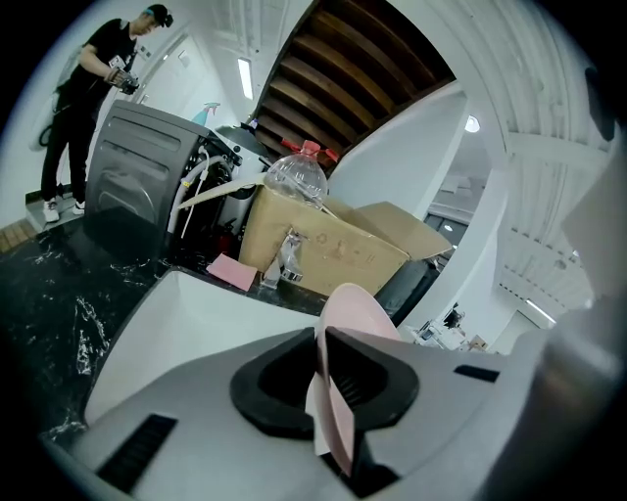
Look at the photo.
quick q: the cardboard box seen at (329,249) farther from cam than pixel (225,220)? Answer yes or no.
no
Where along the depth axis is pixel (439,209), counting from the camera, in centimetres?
roughly 430.8 cm
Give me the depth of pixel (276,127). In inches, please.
roughly 62.5 in
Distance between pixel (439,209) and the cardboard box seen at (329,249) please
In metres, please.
roughly 6.052 m
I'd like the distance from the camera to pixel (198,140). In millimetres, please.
roughly 323 mm
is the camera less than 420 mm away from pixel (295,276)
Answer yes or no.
yes
